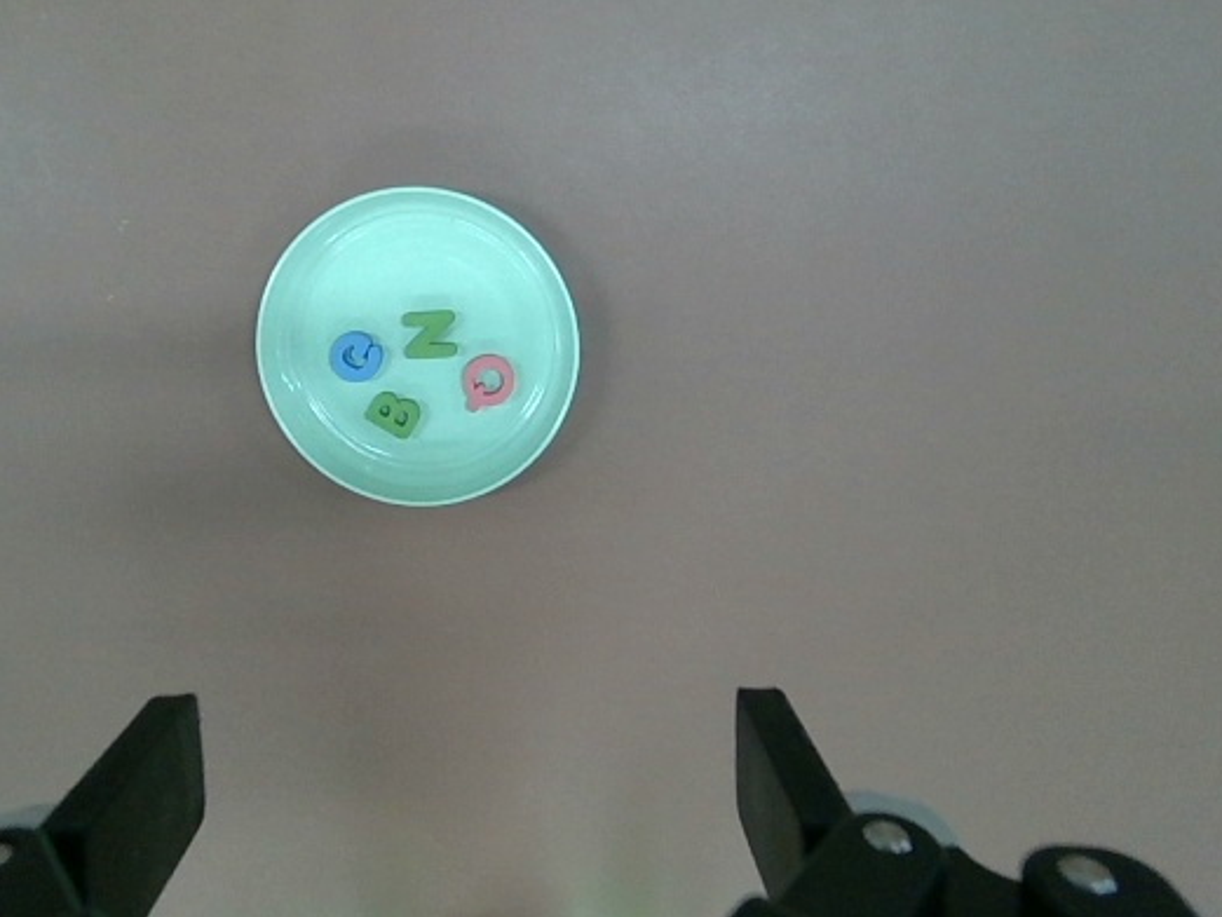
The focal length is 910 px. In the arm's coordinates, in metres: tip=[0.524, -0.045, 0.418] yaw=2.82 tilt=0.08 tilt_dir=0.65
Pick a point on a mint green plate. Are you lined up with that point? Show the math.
Mint green plate: pixel (416, 320)
Spot straight below the gripper: (535, 348)
Gap right in the picture ≈ -0.075 m
Gap up in the picture ≈ 0.019 m
Picture right, in the arm's axes = (cos(yaw), sin(yaw)) = (cos(2.82), sin(2.82)) = (-0.949, 0.316)
Picture up, in the arm's axes = (-sin(yaw), cos(yaw)) = (-0.316, -0.949)
Move = gap right · picture right + gap up · picture up = -0.075 · (-0.949, 0.316) + 0.019 · (-0.316, -0.949) = (0.065, -0.042) m
Target = tip + move = (0.524, -0.045) + (0.065, -0.042) = (0.589, -0.087) m
Distance to move = √(0.065² + (-0.042)²) = 0.077 m
Lined up (within 0.02 m)? 0.077 ≥ 0.02, so no
